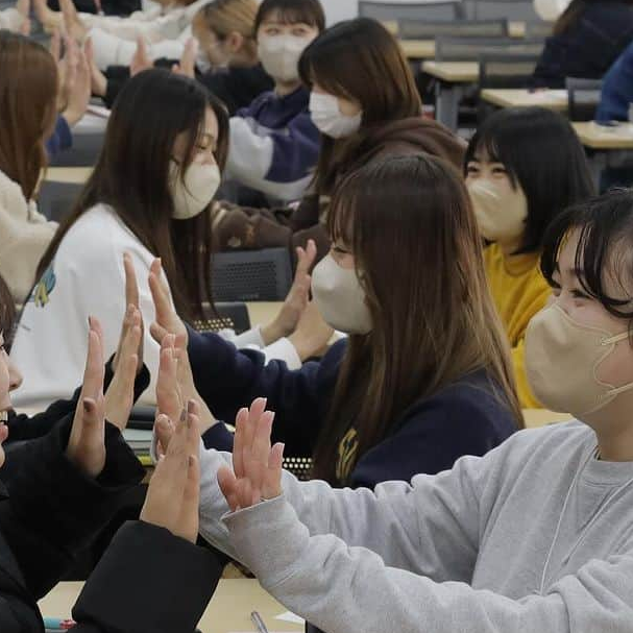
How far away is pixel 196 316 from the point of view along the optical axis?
355 cm

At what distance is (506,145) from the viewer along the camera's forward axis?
11.6 feet

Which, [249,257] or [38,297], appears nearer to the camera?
[38,297]

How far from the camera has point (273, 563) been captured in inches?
65.3

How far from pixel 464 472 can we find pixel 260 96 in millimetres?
4169

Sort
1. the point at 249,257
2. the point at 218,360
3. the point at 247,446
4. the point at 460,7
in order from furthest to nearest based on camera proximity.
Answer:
the point at 460,7 → the point at 249,257 → the point at 218,360 → the point at 247,446

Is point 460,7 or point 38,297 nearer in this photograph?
point 38,297

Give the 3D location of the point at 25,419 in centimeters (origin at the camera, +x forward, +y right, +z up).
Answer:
(288, -49, -17)

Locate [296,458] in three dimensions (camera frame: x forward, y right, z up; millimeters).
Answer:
(3086, -36, -255)

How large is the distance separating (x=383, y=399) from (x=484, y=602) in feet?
2.85

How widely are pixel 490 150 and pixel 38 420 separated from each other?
4.21 feet

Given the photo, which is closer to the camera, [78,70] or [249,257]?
[249,257]

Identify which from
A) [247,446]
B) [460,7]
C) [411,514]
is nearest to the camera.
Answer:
[247,446]

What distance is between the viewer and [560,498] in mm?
1883

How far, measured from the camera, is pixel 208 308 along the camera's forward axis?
3.80 m

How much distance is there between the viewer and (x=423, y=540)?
2034mm

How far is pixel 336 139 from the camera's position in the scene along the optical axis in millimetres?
4777

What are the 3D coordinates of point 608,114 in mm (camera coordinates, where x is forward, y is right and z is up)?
(7703, 1296, 898)

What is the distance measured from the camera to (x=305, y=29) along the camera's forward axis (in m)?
5.97

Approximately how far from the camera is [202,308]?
3614 millimetres

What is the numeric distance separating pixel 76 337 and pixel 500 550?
1523mm

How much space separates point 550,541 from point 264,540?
1.20ft

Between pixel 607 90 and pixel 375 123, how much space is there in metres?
3.36
